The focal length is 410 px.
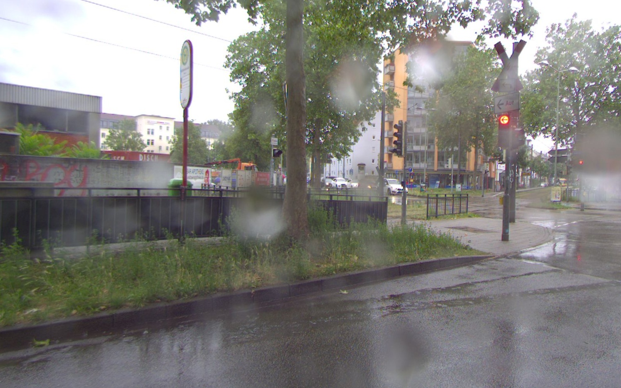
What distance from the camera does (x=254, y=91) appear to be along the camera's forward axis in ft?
92.7

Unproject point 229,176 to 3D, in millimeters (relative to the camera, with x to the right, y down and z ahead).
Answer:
(-5928, -1293, 31238)

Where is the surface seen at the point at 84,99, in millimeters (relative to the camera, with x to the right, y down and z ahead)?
(-11091, -4519, 21335)

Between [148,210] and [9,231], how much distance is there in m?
1.84

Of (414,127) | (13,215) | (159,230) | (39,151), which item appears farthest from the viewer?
(414,127)

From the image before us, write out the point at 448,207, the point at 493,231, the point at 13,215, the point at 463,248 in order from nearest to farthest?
1. the point at 13,215
2. the point at 463,248
3. the point at 493,231
4. the point at 448,207

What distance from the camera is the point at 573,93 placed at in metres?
36.6

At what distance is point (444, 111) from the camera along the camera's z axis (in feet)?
174

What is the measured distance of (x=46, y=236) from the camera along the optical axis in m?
6.34

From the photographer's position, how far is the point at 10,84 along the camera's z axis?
19.5 meters

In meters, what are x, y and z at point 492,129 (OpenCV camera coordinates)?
(4.78, -1.62, 10.35)

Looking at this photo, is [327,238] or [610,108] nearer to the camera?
[327,238]

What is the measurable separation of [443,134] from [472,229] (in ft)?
147

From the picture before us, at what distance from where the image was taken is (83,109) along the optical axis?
70.1ft

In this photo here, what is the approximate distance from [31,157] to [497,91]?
1535cm

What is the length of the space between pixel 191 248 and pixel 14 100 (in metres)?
17.7

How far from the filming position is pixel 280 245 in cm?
678

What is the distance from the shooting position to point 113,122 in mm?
56133

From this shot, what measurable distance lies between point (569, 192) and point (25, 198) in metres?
43.1

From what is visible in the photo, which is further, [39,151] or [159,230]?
[39,151]

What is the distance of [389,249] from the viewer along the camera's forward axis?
7.64 meters

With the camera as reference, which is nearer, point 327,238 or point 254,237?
point 254,237

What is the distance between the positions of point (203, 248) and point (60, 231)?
6.66 ft
